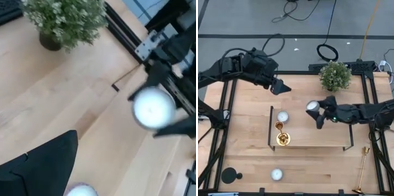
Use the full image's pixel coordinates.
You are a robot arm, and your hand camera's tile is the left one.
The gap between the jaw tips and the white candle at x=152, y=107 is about 0.149 m.
